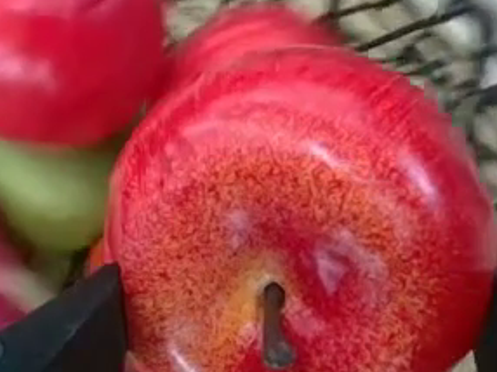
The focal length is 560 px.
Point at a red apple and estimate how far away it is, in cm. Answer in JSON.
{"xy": [301, 225], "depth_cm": 8.8}
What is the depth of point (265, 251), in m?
0.090
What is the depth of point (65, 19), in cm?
16.1
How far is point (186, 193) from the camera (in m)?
0.091
